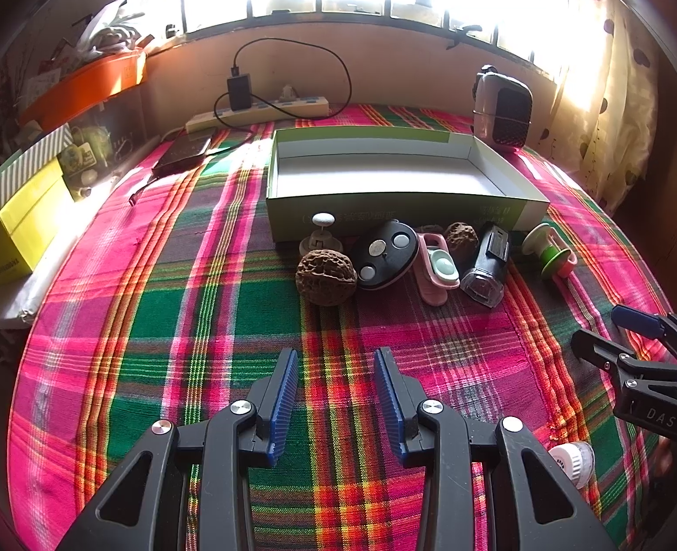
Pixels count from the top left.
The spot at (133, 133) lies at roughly 37 centimeters from the camera.
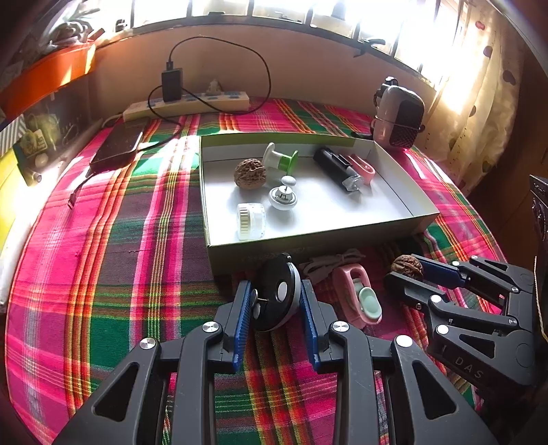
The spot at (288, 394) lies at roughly 10 centimeters from the camera.
